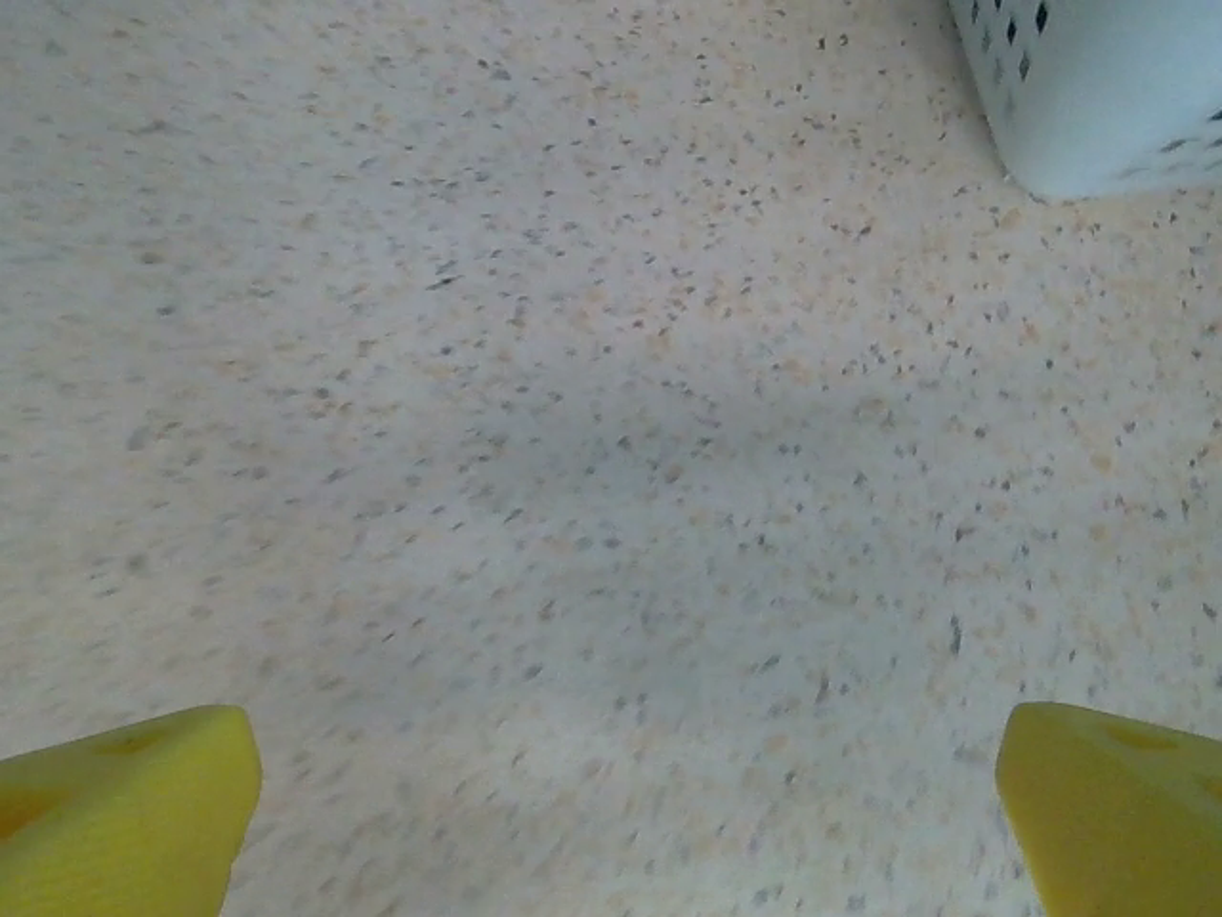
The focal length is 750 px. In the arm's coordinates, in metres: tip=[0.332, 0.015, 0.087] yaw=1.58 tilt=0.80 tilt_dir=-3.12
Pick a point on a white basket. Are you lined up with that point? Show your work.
White basket: pixel (1100, 90)
Spot straight below the gripper: (629, 739)
Error right in the picture ~ 0.098 m
Error up in the picture ~ 0.121 m
Picture right, in the arm's axes = (cos(yaw), sin(yaw)) = (cos(1.58), sin(1.58)) = (-0.009, 1.000)
Picture up, in the arm's axes = (-sin(yaw), cos(yaw)) = (-1.000, -0.009)
Move = error right * picture right + error up * picture up = 0.098 * (-0.009, 1.000) + 0.121 * (-1.000, -0.009) = (-0.122, 0.097) m
Target = tip + move = (0.332, 0.015) + (-0.122, 0.097) = (0.210, 0.112) m
Distance to move = sqrt((-0.122)**2 + 0.097**2) = 0.156 m
Lined up (within 0.02 m)? 0.156 >= 0.02, so no
